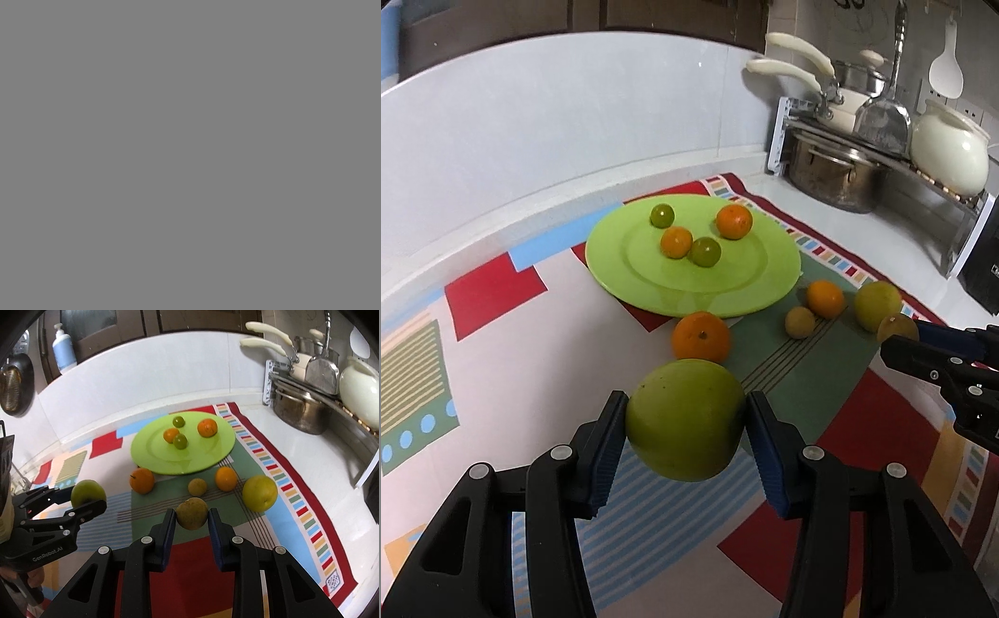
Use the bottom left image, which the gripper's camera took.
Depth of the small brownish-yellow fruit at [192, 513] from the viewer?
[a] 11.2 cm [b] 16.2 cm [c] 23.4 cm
[a] 11.2 cm
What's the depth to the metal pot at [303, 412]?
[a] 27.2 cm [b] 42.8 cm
[a] 27.2 cm
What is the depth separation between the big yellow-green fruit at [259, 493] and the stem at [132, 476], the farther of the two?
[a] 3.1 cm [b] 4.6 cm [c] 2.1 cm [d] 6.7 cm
[b] 4.6 cm
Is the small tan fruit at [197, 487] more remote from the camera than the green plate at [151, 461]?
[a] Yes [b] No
[b] No
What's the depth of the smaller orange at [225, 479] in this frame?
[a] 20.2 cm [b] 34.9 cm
[a] 20.2 cm
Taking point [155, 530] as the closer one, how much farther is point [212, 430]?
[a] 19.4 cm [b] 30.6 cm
[a] 19.4 cm
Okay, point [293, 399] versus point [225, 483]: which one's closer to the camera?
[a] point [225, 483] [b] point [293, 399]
[a] point [225, 483]
